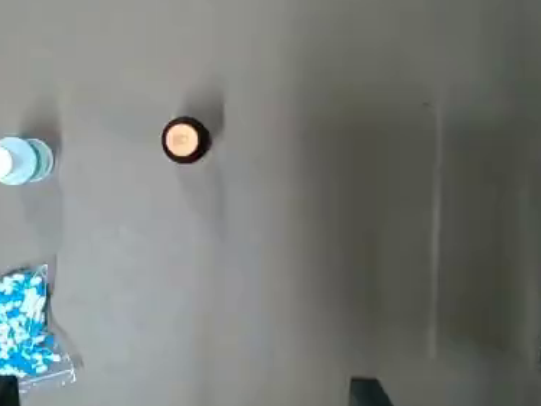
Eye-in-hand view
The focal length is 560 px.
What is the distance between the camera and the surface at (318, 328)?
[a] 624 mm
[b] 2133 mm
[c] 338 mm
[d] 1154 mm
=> [a] 624 mm
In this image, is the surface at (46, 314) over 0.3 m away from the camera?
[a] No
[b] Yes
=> [b] Yes
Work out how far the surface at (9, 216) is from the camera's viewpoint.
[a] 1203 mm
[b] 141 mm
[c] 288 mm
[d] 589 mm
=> [d] 589 mm
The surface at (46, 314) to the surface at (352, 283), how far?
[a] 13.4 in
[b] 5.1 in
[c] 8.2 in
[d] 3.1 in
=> [a] 13.4 in
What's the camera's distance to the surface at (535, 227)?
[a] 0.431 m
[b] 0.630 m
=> [b] 0.630 m
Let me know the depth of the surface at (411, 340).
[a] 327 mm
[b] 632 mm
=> [b] 632 mm
